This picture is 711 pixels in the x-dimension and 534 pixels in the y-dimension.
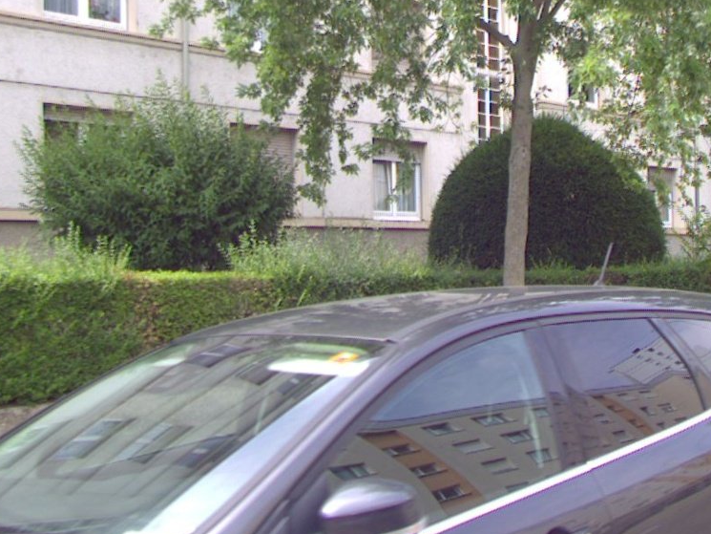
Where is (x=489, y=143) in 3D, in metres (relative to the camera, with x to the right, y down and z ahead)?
(2.30, -2.05, 16.22)

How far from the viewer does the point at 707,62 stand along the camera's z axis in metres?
8.40

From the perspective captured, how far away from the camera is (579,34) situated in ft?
33.5

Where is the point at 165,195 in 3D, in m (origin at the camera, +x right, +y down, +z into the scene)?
(-2.18, -0.80, 10.89)

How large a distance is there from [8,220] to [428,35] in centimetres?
781

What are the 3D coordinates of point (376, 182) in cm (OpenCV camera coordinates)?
(46, -176, 2042)

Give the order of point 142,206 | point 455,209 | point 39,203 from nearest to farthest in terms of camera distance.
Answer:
point 142,206 < point 39,203 < point 455,209

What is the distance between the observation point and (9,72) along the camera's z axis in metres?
14.9

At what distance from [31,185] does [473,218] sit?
22.8 ft

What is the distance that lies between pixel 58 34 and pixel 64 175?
16.3 ft

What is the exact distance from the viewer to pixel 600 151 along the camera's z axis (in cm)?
1539

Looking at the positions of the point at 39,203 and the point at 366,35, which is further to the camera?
the point at 39,203

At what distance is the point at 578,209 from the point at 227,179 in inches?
239

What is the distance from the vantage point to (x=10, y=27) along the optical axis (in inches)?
585

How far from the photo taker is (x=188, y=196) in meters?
11.0

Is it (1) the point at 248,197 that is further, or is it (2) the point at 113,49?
(2) the point at 113,49

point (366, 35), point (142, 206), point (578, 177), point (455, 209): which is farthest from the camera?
point (455, 209)

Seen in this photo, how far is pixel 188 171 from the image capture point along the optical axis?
36.0 ft

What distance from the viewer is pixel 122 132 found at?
11829 millimetres

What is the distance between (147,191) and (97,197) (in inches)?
26.0

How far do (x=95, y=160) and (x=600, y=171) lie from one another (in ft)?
26.1

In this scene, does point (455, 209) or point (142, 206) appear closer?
point (142, 206)

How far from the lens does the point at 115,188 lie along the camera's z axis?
439 inches
